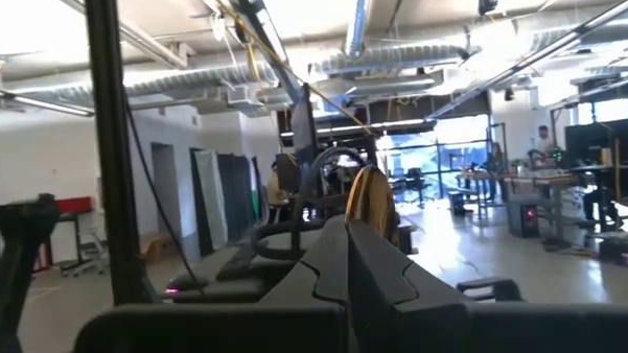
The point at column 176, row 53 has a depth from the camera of 164.6 inches.
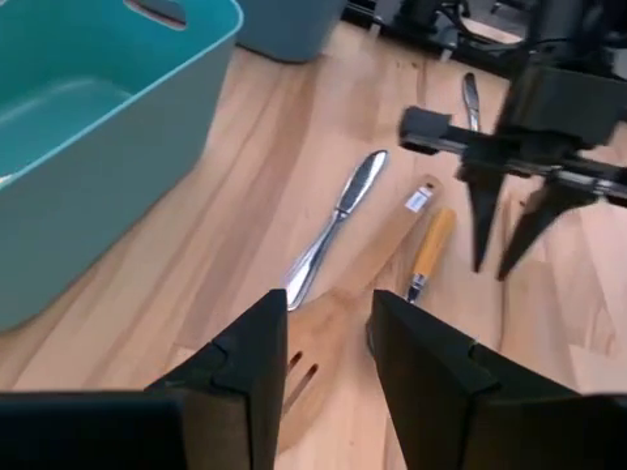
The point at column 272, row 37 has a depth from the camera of 18.3 inches.
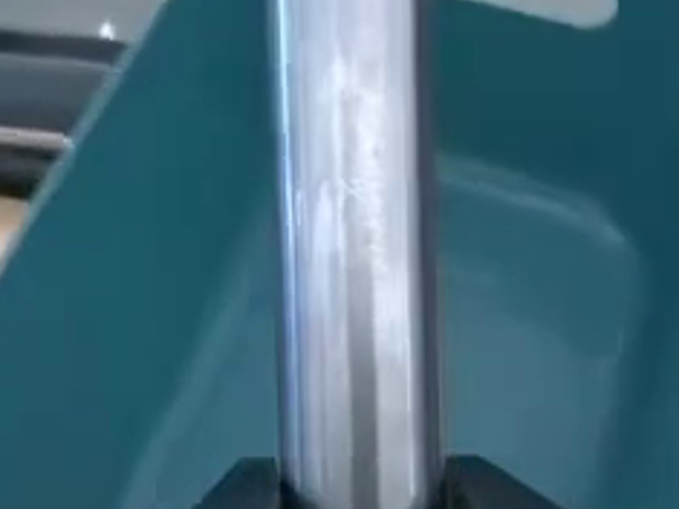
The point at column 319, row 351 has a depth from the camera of 3.6 inches.
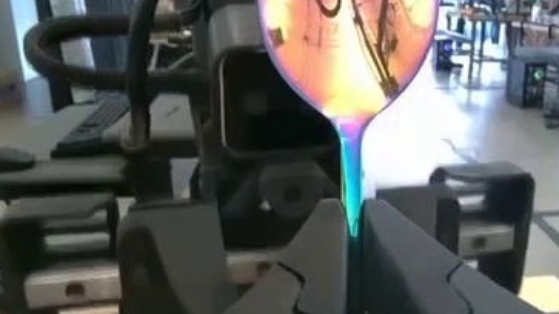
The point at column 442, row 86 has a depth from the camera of 224.4 inches.
